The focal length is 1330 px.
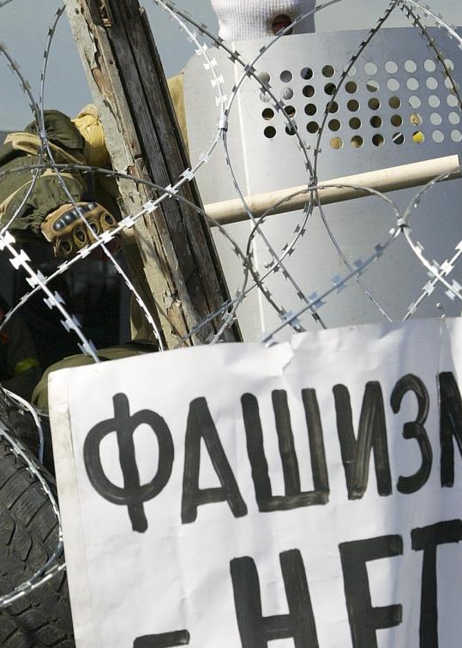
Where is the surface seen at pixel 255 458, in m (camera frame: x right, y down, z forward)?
(0.03, 0.17, 1.67)

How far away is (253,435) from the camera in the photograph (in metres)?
1.68

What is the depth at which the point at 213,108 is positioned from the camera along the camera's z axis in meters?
3.29

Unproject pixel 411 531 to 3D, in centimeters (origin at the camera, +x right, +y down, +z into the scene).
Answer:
(23, 27, 171)

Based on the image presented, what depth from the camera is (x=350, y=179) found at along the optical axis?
109 inches

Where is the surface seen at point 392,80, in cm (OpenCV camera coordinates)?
(39, -60, 327)

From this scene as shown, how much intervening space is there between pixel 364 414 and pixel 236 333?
1319 millimetres

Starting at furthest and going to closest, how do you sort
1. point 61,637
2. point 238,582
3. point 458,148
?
point 458,148 → point 61,637 → point 238,582

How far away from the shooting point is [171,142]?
2680mm

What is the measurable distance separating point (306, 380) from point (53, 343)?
14.2 feet

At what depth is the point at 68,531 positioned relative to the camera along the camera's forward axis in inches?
65.2

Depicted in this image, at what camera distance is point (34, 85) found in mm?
6511

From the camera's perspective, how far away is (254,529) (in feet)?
5.46

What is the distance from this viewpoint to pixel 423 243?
3180mm

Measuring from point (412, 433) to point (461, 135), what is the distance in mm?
1759

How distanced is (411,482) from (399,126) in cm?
171

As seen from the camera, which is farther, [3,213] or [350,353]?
[3,213]

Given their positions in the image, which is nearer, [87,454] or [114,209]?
[87,454]

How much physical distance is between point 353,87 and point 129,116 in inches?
34.5

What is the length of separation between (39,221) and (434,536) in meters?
1.27

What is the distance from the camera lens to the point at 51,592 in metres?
2.46

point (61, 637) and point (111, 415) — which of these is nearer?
point (111, 415)

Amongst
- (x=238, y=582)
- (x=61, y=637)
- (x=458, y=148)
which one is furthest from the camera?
(x=458, y=148)
